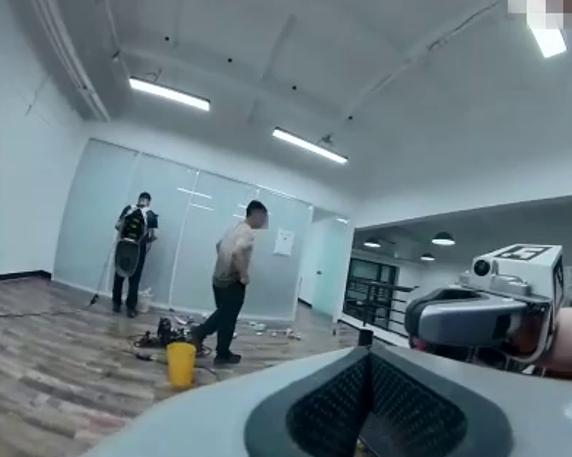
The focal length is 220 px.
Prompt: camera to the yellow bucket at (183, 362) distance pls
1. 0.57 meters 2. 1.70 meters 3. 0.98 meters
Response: 2. 1.70 meters

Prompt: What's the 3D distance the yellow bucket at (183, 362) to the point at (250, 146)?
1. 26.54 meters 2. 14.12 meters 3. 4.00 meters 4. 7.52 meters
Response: 3. 4.00 meters

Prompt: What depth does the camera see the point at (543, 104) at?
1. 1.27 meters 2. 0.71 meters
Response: 1. 1.27 meters

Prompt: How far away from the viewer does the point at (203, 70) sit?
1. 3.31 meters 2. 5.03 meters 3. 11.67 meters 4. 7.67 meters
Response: 1. 3.31 meters

